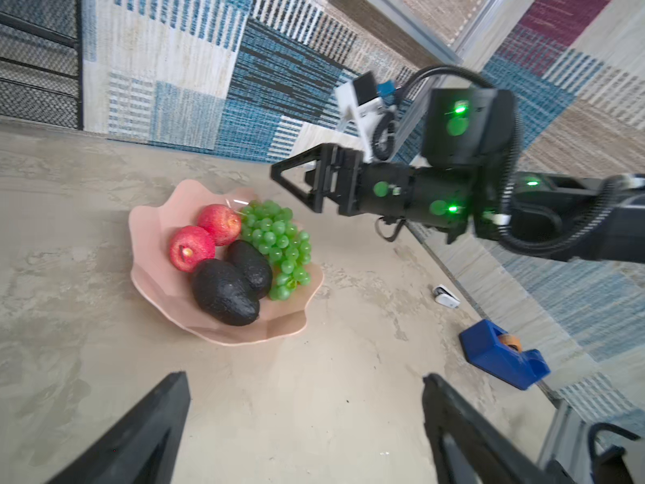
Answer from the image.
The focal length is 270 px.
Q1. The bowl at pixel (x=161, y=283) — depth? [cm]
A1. Approx. 31.4cm

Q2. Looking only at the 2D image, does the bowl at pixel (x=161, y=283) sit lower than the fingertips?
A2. No

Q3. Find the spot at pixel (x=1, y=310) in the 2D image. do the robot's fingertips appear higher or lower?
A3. Lower

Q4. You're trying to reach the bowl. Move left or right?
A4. Left

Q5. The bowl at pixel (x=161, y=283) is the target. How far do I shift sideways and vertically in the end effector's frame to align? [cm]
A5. 16.1cm left, 10.1cm down

